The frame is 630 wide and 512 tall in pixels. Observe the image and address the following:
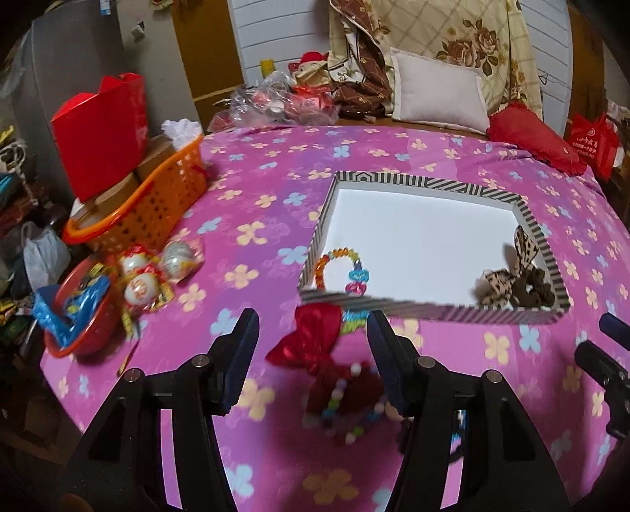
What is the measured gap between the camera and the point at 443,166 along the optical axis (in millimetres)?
409

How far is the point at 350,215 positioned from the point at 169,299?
11.18 inches

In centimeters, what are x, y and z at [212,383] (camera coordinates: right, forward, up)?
(-3.3, 6.8, -4.2)

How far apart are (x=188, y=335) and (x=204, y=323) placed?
0.085 feet

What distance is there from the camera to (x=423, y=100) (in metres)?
0.696

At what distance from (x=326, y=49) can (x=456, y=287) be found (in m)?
1.100

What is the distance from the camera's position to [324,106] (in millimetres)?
748

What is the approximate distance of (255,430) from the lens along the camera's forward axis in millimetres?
175

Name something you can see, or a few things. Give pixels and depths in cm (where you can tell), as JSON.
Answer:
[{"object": "red bow", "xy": [315, 340], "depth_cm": 20.8}, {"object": "striped box", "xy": [429, 308], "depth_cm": 20.7}, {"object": "leopard-print bow scrunchie", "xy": [512, 283], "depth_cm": 20.8}, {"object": "red bowl", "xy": [79, 319]}, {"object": "coloured bead bracelet", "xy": [339, 258]}, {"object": "orange basket", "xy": [150, 208], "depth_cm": 32.4}]

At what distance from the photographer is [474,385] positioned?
0.063 metres

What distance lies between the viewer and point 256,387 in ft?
0.673

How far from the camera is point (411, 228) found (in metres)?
0.318

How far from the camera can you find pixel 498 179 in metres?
0.394

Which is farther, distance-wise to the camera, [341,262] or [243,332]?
[341,262]

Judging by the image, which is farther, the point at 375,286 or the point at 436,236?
the point at 436,236

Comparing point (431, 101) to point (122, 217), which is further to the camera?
point (431, 101)

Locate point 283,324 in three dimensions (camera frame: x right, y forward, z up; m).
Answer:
(-0.029, 0.250, -0.070)

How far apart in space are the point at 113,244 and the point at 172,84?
1.291m
